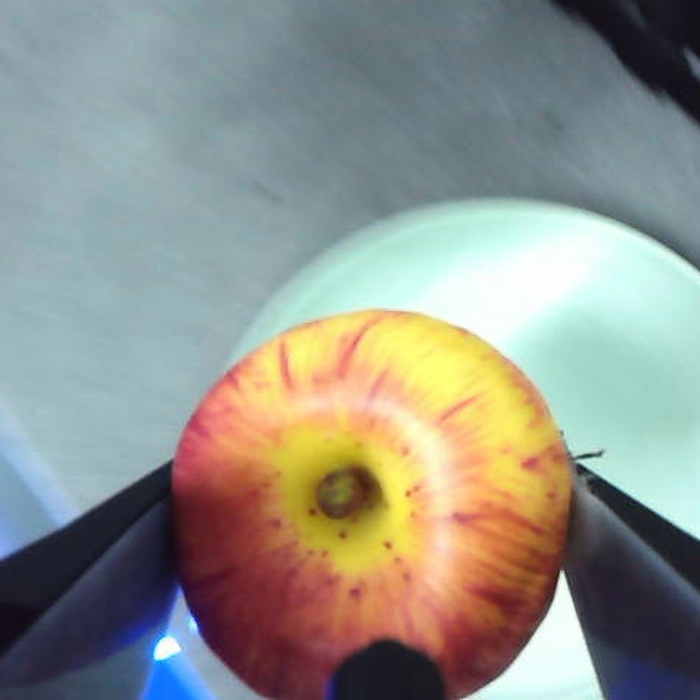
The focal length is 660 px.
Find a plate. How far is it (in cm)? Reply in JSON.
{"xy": [652, 372], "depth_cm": 24.2}
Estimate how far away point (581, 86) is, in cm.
26.6
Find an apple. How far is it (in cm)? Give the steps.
Location: (373, 470)
Opposite edges: (173, 505), (569, 501)
Span in the image = √((569 - 173)² + (505 - 501)²) = 396 px
Actual span ≈ 6.5 cm
Depth = focal length × actual span / span in the image = 660 × 6.5 / 396 = 10.8 cm
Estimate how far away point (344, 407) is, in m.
0.106
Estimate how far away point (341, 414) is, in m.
0.106
